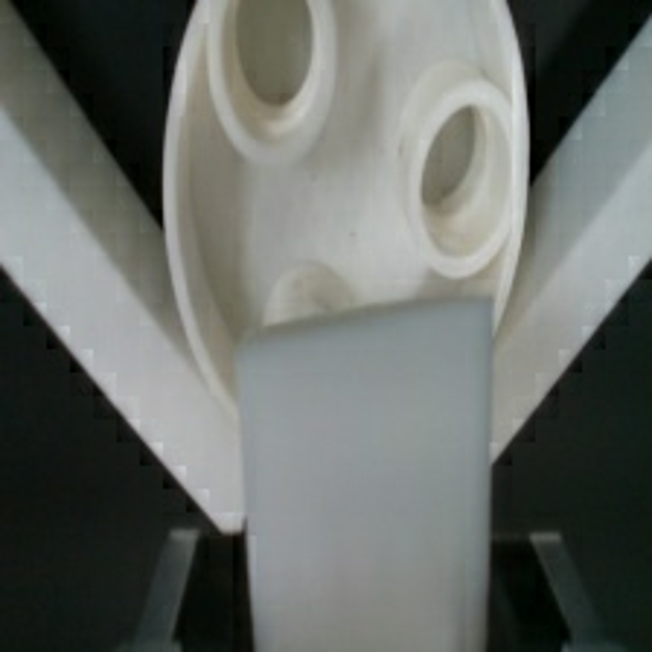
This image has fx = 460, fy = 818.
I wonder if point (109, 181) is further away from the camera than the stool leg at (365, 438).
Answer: yes
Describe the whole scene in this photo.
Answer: A pale oval piece with raised round rings sits between two white bars that slant in from the upper corners. A smooth, light grey block stands out in the lower middle, covering part of the oval piece. The background is very dark, and two blurry grey shapes show at the bottom edge.
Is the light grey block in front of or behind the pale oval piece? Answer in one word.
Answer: Front
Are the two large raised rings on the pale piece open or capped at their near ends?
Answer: Both large rings are open at their near ends.
